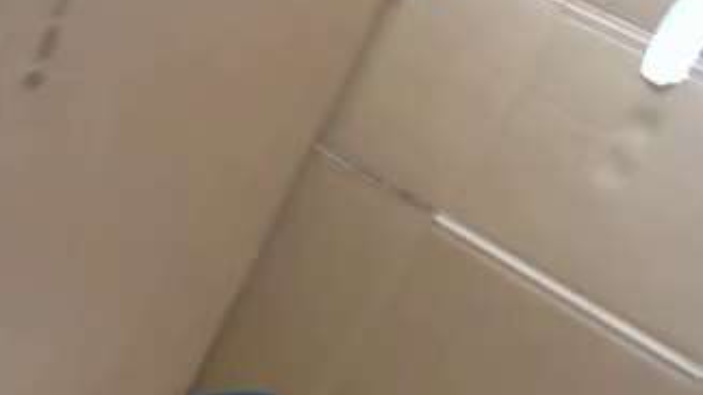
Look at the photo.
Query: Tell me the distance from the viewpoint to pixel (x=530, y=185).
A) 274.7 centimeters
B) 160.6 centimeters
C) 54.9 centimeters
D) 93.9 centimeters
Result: D) 93.9 centimeters
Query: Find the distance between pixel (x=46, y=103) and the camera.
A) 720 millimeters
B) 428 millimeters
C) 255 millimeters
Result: B) 428 millimeters
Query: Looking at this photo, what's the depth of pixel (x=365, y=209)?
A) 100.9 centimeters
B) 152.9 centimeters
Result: A) 100.9 centimeters
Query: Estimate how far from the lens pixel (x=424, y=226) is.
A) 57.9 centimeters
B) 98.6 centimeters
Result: B) 98.6 centimeters
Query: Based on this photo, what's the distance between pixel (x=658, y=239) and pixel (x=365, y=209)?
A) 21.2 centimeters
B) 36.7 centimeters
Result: B) 36.7 centimeters
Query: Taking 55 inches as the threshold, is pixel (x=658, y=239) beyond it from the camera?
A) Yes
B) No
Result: B) No
